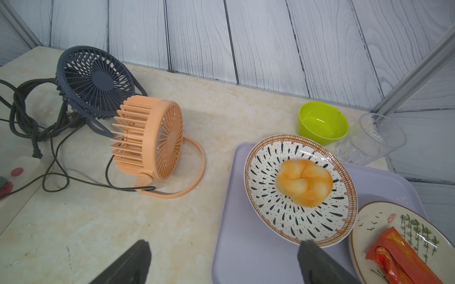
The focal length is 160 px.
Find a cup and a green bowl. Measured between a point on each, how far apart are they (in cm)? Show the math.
Cup: at (378, 143), depth ≈ 28.3 cm
Green bowl: at (323, 125), depth ≈ 40.3 cm
Difference in the image plane ≈ 5.3 cm
Depth difference = 40.3 - 28.3 = 12.0 cm
Straight-line distance = sqrt(difference in the image plane^2 + depth difference^2) = sqrt(5.3^2 + 12.0^2) = 13.1 cm
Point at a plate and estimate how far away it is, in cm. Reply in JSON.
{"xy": [323, 224], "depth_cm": 26.9}
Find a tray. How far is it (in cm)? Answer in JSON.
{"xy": [242, 263], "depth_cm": 24.7}
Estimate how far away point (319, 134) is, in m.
0.391
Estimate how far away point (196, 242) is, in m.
0.262
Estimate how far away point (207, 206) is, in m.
0.294
